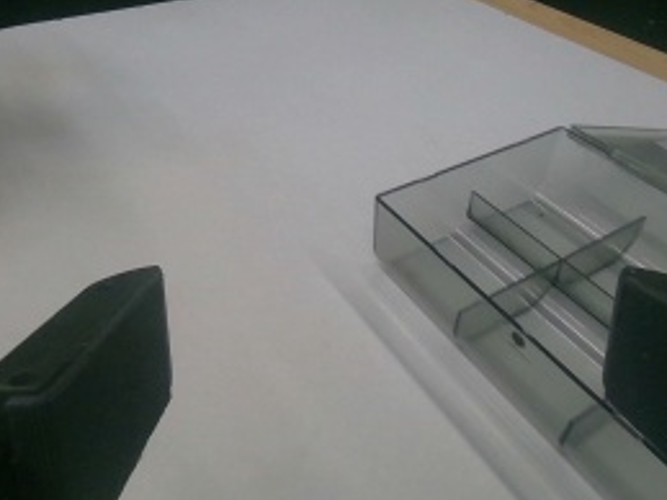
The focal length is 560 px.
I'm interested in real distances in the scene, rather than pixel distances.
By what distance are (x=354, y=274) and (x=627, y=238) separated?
0.14 meters

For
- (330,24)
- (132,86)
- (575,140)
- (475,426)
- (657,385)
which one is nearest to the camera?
(657,385)

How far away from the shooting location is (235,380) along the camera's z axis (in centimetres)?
23.1

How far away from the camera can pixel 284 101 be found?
41.3 centimetres

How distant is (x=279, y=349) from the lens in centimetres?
24.4

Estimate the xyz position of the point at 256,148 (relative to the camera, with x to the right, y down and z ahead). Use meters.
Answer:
(-0.050, -0.066, 0.364)

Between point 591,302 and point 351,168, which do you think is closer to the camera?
point 591,302

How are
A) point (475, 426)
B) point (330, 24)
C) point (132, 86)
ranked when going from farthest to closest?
point (330, 24)
point (132, 86)
point (475, 426)

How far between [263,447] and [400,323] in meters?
0.08

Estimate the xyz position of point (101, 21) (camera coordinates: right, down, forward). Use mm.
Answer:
(-219, -215, 526)

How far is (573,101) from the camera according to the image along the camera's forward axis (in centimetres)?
41.2

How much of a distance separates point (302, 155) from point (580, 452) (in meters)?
0.23

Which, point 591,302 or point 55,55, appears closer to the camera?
point 591,302

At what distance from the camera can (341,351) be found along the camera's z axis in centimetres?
24.4

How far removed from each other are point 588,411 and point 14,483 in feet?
0.56

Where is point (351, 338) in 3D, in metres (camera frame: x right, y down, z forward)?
(0.008, 0.040, 0.249)

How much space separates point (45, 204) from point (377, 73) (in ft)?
0.88

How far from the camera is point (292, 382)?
231 millimetres

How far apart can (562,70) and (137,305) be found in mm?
454

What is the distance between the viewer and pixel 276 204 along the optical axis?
32.0 cm

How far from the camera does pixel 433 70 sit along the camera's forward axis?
0.45 m

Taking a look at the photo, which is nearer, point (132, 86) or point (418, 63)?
point (132, 86)

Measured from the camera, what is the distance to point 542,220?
0.31m
